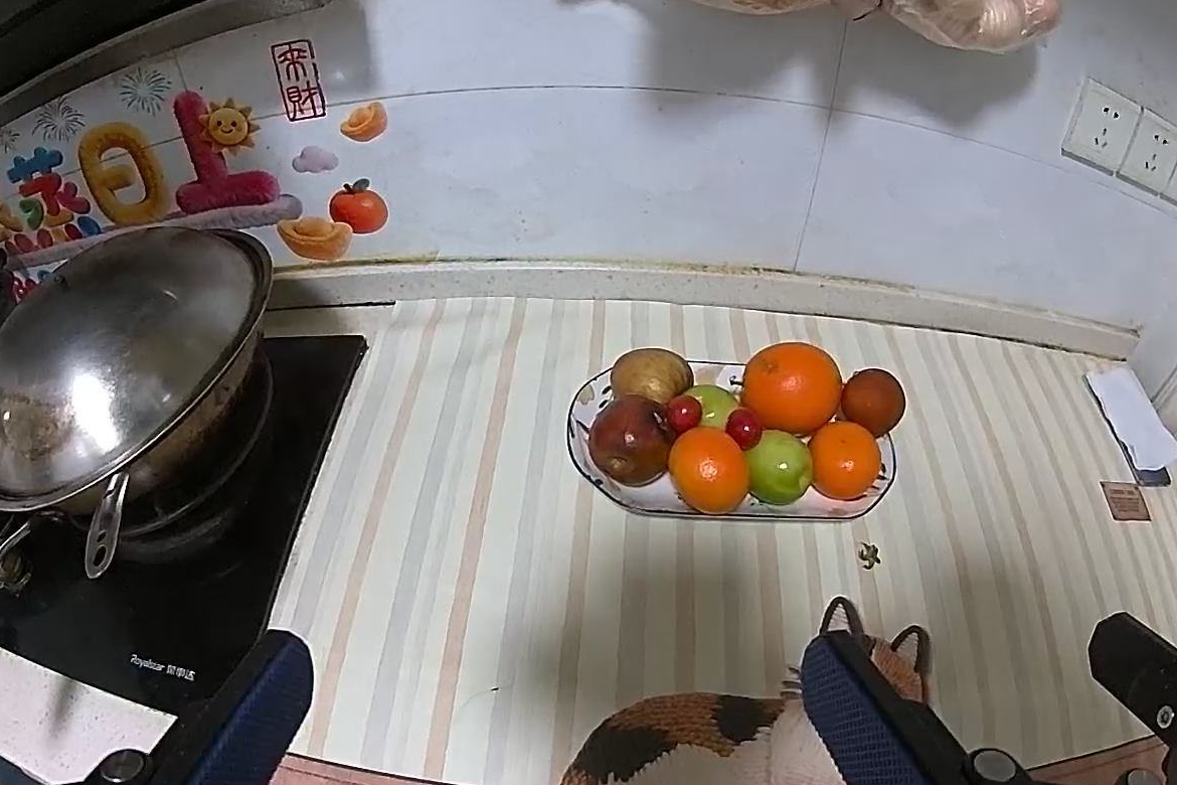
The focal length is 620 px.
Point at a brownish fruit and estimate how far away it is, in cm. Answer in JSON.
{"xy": [630, 439], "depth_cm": 43.7}
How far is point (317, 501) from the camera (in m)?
0.49
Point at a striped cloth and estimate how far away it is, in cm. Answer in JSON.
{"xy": [479, 607], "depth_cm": 42.9}
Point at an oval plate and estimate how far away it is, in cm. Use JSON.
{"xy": [658, 497], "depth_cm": 46.3}
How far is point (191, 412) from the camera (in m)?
0.36
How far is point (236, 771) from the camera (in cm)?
7.3
